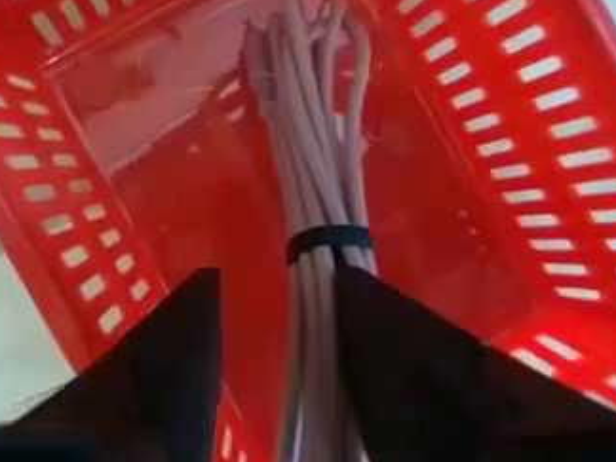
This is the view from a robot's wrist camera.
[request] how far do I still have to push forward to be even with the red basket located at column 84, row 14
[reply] About 5.5 centimeters along the axis.
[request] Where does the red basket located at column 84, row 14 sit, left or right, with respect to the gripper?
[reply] Left for the red basket located at column 84, row 14.
